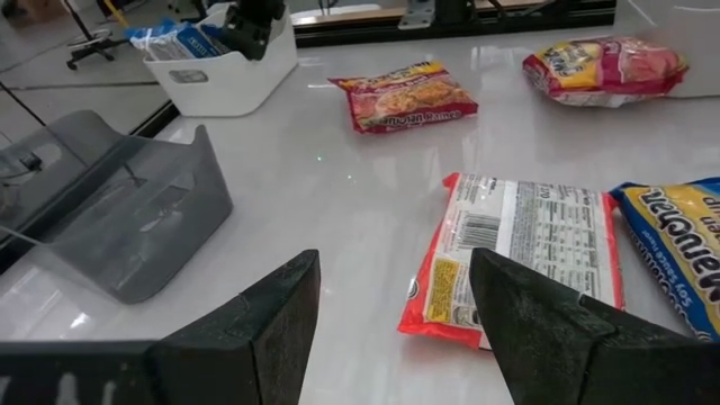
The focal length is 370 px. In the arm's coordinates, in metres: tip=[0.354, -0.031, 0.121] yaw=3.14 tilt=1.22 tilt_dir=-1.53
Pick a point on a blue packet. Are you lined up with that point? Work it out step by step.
Blue packet: pixel (671, 213)
Spot straight below the gripper: below the picture
Offset right in the picture ≈ 0.167 m
Offset up in the picture ≈ 0.090 m
Picture right, in the arm's axes = (cos(yaw), sin(yaw)) = (cos(3.14), sin(3.14)) = (-1.000, 0.002)
Picture up, in the arm's axes = (-sin(yaw), cos(yaw)) = (-0.002, -1.000)
Move = offset right × picture right + offset up × picture up = 0.167 × (-1.000, 0.002) + 0.090 × (-0.002, -1.000) = (-0.167, -0.090) m
Target = tip + move = (0.354, -0.031) + (-0.167, -0.090) = (0.187, -0.121) m
Length of the move = √((-0.167)² + (-0.090)²) = 0.190 m
Lined up (within 0.02 m)? 0.190 ≥ 0.02, so no
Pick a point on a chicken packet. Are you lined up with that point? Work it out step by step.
Chicken packet: pixel (406, 99)
Spot straight below the gripper: below the picture
Offset right in the picture ≈ 0.027 m
Offset up in the picture ≈ 0.286 m
Picture right, in the arm's axes = (cos(yaw), sin(yaw)) = (cos(3.14), sin(3.14)) = (-1.000, 0.002)
Picture up, in the arm's axes = (-sin(yaw), cos(yaw)) = (-0.002, -1.000)
Move = offset right × picture right + offset up × picture up = 0.027 × (-1.000, 0.002) + 0.286 × (-0.002, -1.000) = (-0.028, -0.286) m
Target = tip + move = (0.354, -0.031) + (-0.028, -0.286) = (0.326, -0.317) m
Length of the move = √((-0.028)² + (-0.286)²) = 0.287 m
Lined up (within 0.02 m)? 0.287 ≥ 0.02, so no
